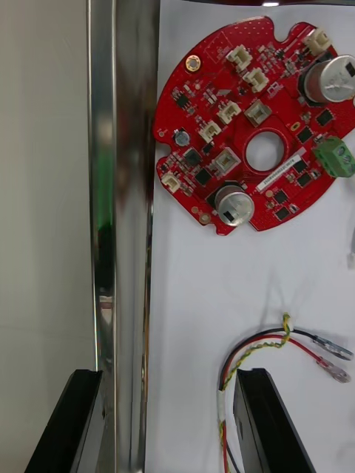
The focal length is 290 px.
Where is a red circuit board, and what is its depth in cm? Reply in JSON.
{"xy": [216, 81], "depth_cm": 12.2}
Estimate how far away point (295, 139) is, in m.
0.132
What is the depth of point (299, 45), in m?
0.117
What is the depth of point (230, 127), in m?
0.130
